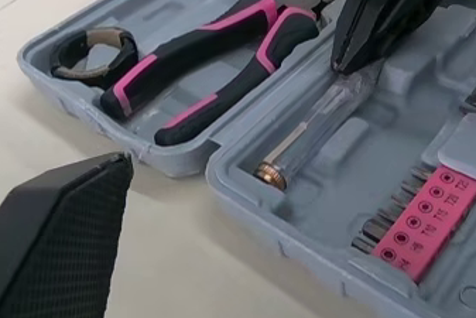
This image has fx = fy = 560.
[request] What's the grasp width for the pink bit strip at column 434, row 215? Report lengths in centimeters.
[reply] 1.7 centimeters.
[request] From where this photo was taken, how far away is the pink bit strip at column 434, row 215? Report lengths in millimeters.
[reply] 182 millimeters.
